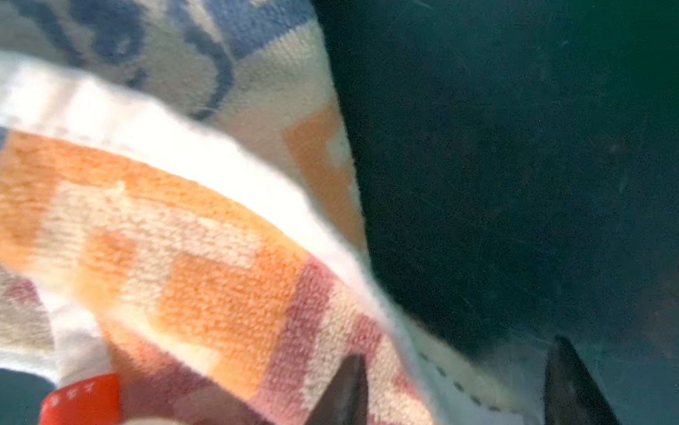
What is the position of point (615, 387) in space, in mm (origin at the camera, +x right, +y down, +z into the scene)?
(85, 51, 124)

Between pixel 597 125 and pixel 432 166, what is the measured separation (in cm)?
5.4

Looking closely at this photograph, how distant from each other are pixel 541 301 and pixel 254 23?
114mm

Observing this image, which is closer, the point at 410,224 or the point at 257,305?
the point at 257,305

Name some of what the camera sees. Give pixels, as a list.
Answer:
- red label [84,409]

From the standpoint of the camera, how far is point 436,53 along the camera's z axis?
129 millimetres

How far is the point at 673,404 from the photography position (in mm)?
119

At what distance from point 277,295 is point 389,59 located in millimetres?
75

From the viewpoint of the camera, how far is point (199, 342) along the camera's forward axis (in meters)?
0.118

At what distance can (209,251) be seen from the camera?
0.114 metres

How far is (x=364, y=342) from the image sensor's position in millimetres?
115

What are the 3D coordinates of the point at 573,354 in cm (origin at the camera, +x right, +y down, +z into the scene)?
(5.0, 2.8, 8.6)

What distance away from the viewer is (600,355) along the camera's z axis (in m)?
0.124

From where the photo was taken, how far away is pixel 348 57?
0.457 feet

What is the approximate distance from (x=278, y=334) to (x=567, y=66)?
11.0cm

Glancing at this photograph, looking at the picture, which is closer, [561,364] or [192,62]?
[561,364]

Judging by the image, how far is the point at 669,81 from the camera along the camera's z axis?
0.348ft

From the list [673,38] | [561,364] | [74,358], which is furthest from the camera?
[74,358]
